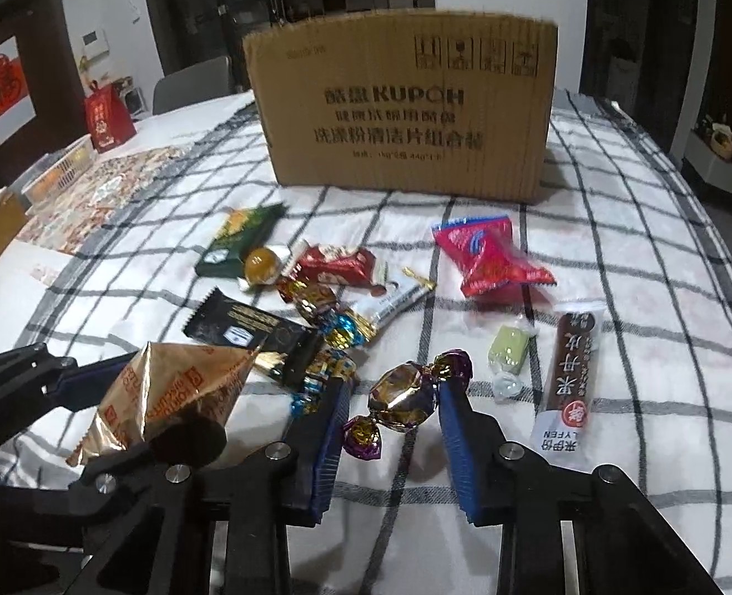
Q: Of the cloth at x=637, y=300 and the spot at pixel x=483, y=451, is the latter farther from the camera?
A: no
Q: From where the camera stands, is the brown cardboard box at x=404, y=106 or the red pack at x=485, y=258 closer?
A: red pack
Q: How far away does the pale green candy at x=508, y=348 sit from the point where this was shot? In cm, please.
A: 16.4
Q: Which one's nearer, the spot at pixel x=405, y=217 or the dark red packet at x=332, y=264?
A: dark red packet at x=332, y=264
